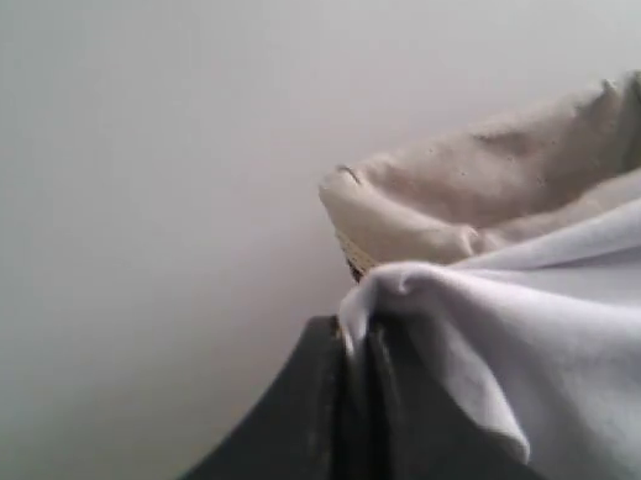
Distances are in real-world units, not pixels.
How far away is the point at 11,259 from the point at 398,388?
22.41 inches

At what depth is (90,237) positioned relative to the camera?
1.910 ft

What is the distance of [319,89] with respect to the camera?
576mm

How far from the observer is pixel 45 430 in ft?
2.06

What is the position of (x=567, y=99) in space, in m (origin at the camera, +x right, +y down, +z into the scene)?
(0.215, -0.122, 0.516)

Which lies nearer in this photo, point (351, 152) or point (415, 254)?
point (415, 254)

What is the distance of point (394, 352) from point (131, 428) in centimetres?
60.3

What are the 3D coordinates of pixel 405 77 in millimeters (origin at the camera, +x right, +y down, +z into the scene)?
(84, -160, 584)

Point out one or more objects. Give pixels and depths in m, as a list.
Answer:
- plain pale wall (140,115): 0.560 m

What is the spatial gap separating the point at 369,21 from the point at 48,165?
0.32m

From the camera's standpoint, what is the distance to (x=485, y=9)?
1.894 feet

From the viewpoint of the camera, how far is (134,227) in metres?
0.59

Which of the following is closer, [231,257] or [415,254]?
[415,254]

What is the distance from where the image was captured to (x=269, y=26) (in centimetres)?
55.4

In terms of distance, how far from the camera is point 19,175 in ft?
1.83

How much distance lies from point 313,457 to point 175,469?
2.110 feet

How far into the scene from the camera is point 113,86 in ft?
1.80

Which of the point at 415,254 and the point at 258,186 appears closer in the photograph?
the point at 415,254
